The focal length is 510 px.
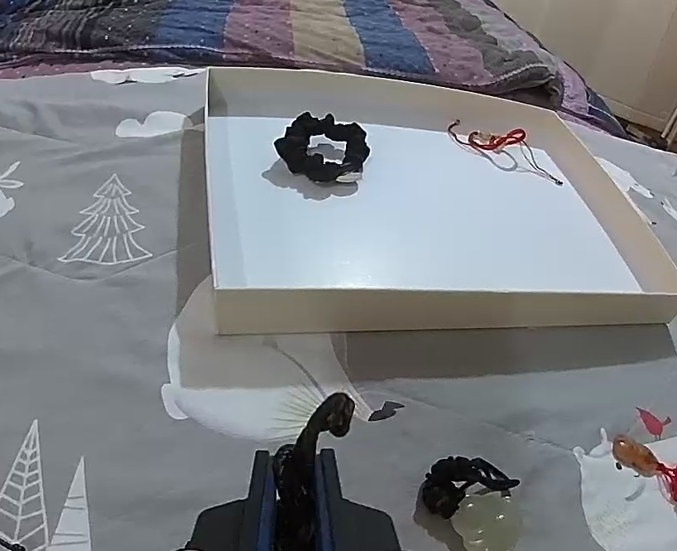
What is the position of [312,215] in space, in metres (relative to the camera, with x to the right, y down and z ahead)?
(-0.016, -0.038, 0.319)

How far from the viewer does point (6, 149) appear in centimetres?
31.7

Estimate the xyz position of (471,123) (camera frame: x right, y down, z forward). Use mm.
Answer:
(121, -139, 442)

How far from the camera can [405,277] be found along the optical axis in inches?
11.73

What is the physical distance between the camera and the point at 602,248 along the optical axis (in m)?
0.373

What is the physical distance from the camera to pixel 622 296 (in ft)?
0.931

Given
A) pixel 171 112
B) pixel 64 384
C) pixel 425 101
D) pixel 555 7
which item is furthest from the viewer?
pixel 555 7

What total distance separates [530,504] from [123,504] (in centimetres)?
18.2

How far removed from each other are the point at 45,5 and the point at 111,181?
1.341 metres

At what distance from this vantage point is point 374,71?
1.105 m

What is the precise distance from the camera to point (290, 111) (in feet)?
1.310

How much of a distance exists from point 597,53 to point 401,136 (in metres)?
2.648

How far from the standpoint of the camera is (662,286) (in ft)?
1.100

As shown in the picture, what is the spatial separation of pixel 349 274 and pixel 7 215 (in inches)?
8.50

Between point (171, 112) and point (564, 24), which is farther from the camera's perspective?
point (564, 24)

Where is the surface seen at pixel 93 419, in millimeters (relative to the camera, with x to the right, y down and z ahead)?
(-106, 60, 197)

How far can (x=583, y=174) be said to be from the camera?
41.9 centimetres

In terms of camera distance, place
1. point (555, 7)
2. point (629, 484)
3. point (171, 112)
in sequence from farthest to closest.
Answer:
point (555, 7), point (171, 112), point (629, 484)

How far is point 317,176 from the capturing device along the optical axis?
337 millimetres

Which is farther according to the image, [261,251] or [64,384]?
[261,251]

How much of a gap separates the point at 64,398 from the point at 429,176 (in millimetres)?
292

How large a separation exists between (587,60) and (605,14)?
0.977ft
